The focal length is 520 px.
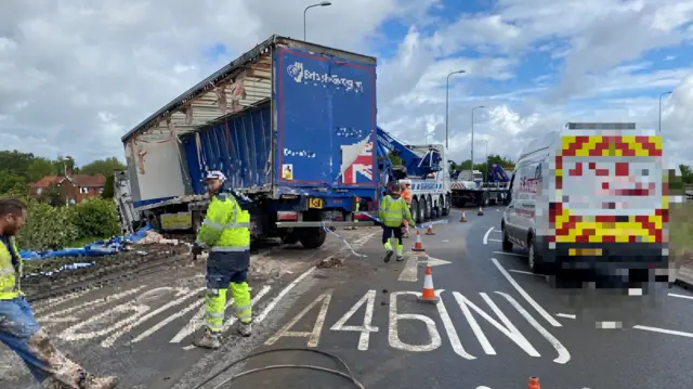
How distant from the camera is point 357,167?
10.4 metres

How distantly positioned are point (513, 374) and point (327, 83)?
6734 millimetres

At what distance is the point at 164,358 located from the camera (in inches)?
183

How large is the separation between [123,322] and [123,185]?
40.3 ft

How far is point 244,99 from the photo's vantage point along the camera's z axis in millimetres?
11258

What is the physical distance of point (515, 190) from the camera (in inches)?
402

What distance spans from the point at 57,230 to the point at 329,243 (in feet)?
22.2

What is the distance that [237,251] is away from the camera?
526cm

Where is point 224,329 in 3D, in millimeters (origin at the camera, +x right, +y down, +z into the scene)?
(-1284, 1427, 5527)

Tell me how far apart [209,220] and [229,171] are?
29.0 ft

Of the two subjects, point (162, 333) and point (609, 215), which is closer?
point (162, 333)

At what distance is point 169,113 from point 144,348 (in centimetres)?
949

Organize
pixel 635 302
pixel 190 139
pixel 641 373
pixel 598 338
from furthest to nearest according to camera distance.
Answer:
pixel 190 139
pixel 635 302
pixel 598 338
pixel 641 373

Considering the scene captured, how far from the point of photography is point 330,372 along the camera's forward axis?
170 inches

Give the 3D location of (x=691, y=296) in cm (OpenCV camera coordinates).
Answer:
(488, 144, 741)

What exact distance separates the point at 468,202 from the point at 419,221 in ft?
51.5

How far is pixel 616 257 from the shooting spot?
685cm

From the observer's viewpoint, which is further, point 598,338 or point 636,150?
point 636,150

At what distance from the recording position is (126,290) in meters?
7.58

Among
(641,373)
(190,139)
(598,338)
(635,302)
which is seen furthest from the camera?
(190,139)

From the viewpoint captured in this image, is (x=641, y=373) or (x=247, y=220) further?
(x=247, y=220)

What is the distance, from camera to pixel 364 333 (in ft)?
17.8

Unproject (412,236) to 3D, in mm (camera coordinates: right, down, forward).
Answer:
(1956, 1261, 15656)
